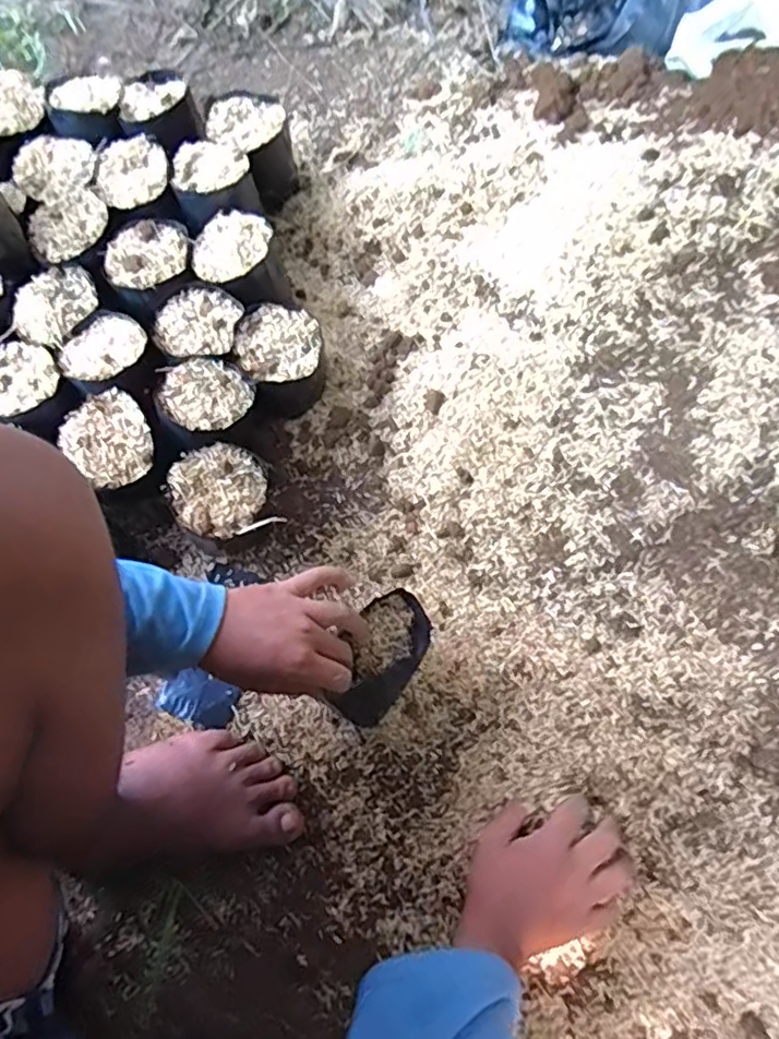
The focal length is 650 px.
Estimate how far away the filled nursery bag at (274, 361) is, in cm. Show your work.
Endpoints: (281, 305), (282, 417)
Physical span ~ 12.1 cm
Span in pixels = sqrt((282 - 281)**2 + (417 - 305)**2) = 112 px
Depth = focal length * physical span / span in pixels = 650 * 12.1 / 112 = 70.2 cm
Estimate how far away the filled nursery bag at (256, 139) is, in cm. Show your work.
Endpoints: (212, 98), (288, 200)
Physical span ~ 15.7 cm
Span in pixels = sqrt((288 - 212)**2 + (200 - 98)**2) = 127 px
Depth = focal length * physical span / span in pixels = 650 * 15.7 / 127 = 80.4 cm
